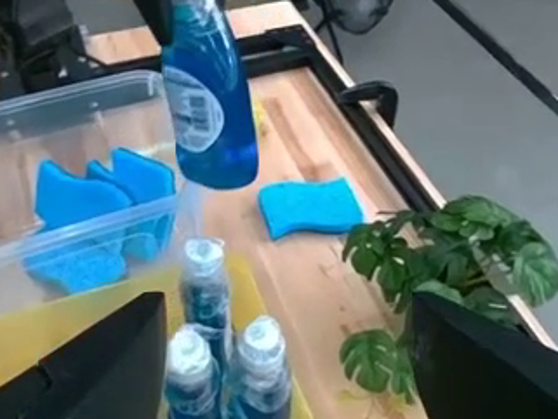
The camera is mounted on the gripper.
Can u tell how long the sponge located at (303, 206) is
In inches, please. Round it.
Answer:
4 inches
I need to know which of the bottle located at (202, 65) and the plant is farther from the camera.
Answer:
the plant
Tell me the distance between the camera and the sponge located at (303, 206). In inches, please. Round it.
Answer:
24 inches
